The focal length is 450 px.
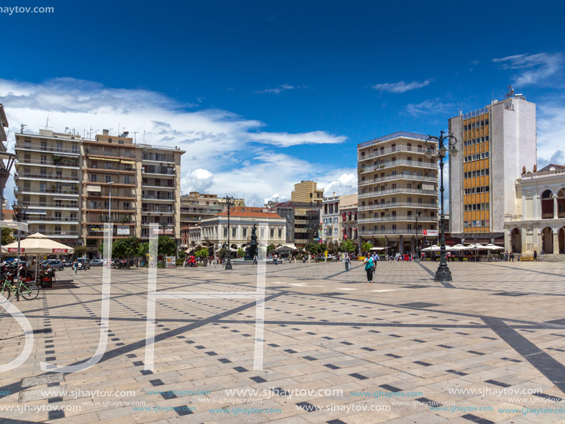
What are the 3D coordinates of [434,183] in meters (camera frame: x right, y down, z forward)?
(24.88, -4.66, 73.80)

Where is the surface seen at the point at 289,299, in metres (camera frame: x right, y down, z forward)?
(0.24, 3.11, 15.84)

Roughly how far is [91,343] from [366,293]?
36.9 feet

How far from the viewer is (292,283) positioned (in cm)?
2302

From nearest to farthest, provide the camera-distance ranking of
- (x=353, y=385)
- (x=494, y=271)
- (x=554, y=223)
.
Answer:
(x=353, y=385), (x=494, y=271), (x=554, y=223)

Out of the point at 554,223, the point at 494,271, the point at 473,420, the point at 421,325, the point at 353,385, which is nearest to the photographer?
the point at 473,420

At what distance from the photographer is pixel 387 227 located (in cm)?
7339

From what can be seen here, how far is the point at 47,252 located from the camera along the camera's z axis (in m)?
19.6

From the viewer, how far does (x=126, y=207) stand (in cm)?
6816

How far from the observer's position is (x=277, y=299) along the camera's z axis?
15.9 m

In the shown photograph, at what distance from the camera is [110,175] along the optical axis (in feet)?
221

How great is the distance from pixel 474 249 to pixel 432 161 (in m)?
19.6

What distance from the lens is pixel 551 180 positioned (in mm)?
56121

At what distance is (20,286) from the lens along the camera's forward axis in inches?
638

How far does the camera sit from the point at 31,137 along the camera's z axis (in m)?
62.6

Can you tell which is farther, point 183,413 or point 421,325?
point 421,325

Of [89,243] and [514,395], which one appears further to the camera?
[89,243]

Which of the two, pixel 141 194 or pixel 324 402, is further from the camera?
pixel 141 194

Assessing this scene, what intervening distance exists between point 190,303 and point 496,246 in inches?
1993

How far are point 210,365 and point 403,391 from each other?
2.94m

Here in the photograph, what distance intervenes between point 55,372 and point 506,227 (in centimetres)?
6372

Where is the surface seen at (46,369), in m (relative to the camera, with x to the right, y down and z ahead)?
(-3.62, 2.42, 6.74)

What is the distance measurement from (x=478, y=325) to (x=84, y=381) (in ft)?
26.8
